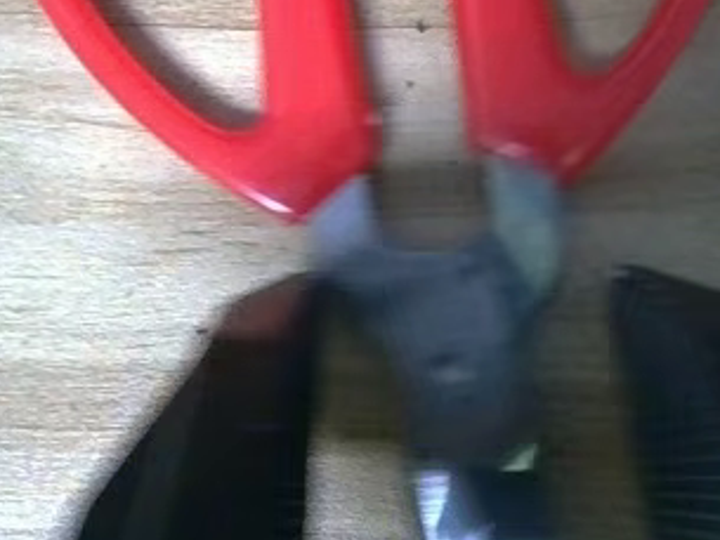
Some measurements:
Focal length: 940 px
Let me know the depth of pixel <256, 267>.
10.9 cm
How far off is pixel <199, 3> from whoever took this picture?
11.1 cm
From the camera's point of view, is pixel <463, 27> or pixel <175, 409> farther away?
pixel <463, 27>
How much distance lies between pixel <659, 182> and pixel <199, 3>, point to point?
5.8 cm
